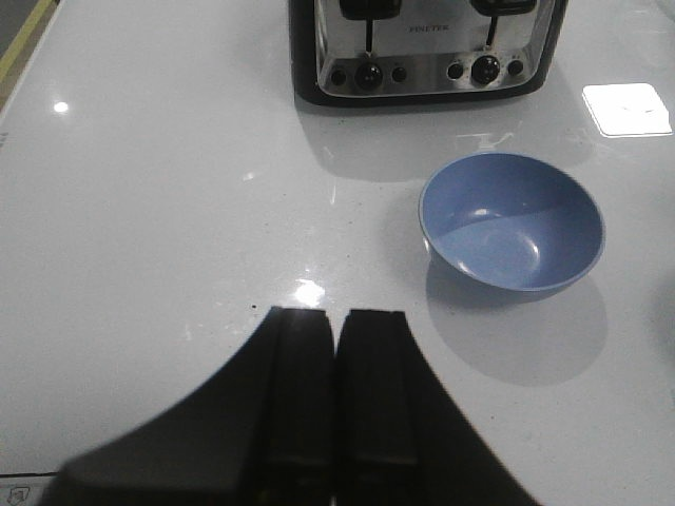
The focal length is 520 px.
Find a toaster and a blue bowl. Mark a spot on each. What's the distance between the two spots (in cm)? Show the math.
Toaster: at (422, 47), depth ≈ 49.6 cm
Blue bowl: at (512, 222), depth ≈ 44.5 cm
Offset in the image plane ≈ 18.1 cm
Depth offset = 49.6 - 44.5 = 5.1 cm
Distance = √(offset in the image plane² + depth offset²) = √(18.1² + 5.1²) = 18.8 cm
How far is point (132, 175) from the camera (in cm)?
50.0
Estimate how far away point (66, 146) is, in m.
0.529
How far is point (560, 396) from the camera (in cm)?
36.0
